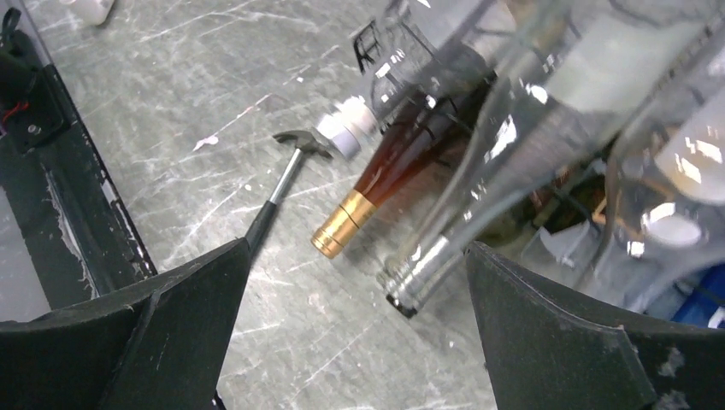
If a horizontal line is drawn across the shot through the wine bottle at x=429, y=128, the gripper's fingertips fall below it.
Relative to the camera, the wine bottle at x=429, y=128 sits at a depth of 332mm.
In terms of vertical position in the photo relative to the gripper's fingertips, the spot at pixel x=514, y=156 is further up.
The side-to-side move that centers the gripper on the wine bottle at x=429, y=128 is 59mm to the right.
